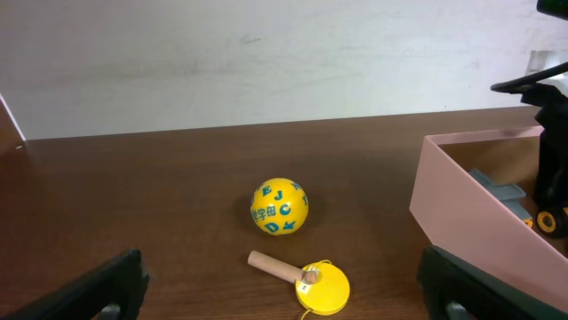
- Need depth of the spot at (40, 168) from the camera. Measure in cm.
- 50 cm
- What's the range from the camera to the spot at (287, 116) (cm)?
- 62 cm
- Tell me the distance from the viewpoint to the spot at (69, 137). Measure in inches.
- 24 in
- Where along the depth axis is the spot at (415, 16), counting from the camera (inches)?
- 21 in
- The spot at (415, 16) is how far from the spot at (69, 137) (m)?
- 0.74 m
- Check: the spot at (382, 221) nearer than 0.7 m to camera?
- Yes
